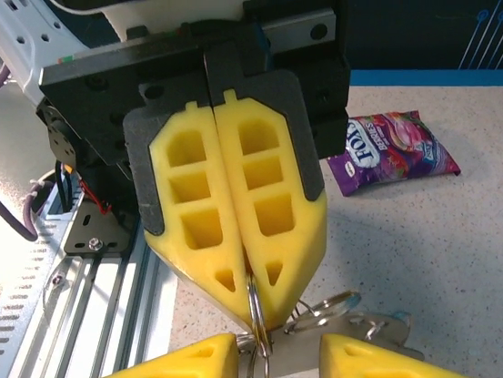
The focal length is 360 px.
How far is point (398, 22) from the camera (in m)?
0.61
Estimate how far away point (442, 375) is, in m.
0.07
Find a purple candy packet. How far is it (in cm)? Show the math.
Position in the image: (392, 147)
Edges: (327, 161), (436, 140)
Span in pixels = √((436 − 327)² + (161 − 140)²) = 111 px
Real span ≈ 15.0 cm
Distance from the camera = focal length × real span / span in pixels = 360 × 15.0 / 111 = 48.6 cm
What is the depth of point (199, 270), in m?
0.10
